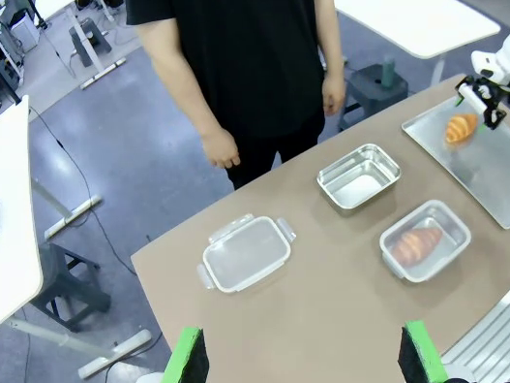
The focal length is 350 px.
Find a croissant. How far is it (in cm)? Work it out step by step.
Position in the image: (416, 244)
Edge pixels: (406, 233), (428, 255)
Apparent size = sqrt((428 - 406)**2 + (255 - 233)**2) = 31 px
Physical size ~ 7.1 cm
Depth = focal length * physical size / apparent size = 350 * 7.1 / 31 = 80.2 cm
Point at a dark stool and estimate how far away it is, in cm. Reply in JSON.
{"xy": [62, 283], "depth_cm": 138.2}
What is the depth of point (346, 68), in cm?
236.2
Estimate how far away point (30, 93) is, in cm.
279.8
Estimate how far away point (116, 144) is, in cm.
222.4
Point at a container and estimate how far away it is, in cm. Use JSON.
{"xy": [434, 213], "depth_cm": 77.8}
